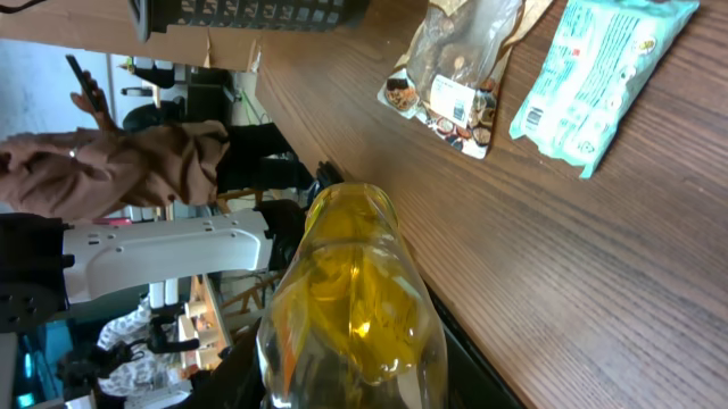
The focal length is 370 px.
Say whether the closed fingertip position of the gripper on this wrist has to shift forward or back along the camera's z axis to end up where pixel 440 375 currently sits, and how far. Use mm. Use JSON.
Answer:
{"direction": "back", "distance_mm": 25}

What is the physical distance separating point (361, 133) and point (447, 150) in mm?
180

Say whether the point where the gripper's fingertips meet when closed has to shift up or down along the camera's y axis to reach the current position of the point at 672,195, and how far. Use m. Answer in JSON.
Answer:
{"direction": "up", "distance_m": 0.039}

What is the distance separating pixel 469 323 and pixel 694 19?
32.4cm

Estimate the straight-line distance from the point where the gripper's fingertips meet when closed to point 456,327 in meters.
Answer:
0.370

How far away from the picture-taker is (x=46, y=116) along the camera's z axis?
393.1cm

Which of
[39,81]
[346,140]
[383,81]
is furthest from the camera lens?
[39,81]

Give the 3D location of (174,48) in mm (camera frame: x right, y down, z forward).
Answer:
(-402, -334, 790)

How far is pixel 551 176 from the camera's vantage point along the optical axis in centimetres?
32.0

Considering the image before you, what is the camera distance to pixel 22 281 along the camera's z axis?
313 millimetres

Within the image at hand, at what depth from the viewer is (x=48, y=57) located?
12.256ft

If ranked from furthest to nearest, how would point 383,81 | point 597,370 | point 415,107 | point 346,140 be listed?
point 346,140 → point 383,81 → point 415,107 → point 597,370

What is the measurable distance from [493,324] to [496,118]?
0.697 ft

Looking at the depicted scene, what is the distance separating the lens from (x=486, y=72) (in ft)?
1.099

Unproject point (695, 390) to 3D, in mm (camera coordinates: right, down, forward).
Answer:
(228, 128, 249)

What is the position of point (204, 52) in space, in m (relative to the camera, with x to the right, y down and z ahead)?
(-0.355, -0.340, 0.831)

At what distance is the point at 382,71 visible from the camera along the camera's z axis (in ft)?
1.658

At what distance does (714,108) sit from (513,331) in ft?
0.795

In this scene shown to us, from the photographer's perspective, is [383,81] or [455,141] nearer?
[455,141]

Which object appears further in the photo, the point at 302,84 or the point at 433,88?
the point at 302,84

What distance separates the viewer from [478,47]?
341 mm

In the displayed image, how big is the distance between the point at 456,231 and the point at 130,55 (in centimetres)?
76.9

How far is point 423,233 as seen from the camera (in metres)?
0.465

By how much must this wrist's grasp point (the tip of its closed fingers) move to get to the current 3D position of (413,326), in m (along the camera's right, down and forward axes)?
(0.012, -0.006, -0.011)

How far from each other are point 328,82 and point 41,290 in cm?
47.7

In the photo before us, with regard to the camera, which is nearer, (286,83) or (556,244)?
(556,244)

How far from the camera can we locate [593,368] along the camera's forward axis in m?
0.304
